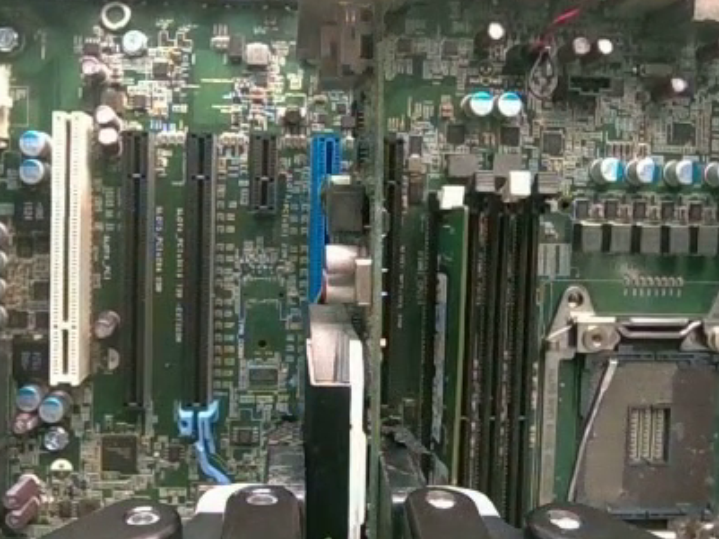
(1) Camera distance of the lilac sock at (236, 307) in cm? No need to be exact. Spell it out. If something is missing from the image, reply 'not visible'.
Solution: not visible
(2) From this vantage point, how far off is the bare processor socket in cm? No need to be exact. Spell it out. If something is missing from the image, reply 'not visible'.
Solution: Twenty-six centimetres.
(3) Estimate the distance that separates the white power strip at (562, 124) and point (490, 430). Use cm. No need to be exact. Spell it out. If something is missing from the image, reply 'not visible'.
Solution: not visible
